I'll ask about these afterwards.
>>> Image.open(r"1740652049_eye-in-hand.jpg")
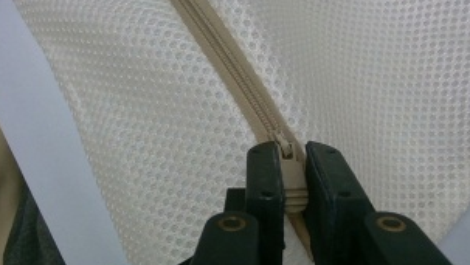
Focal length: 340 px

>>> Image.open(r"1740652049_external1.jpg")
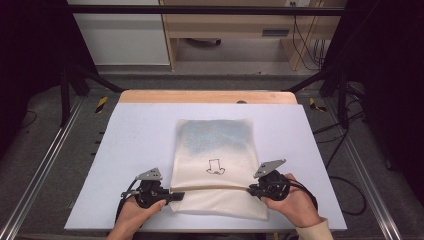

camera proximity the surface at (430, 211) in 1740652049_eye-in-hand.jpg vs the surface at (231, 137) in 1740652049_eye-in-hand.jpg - The surface at (231, 137) in 1740652049_eye-in-hand.jpg
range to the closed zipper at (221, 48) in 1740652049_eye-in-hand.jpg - 104 millimeters
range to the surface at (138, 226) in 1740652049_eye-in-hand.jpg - 112 millimeters
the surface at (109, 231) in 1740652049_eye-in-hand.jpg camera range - 156 millimeters
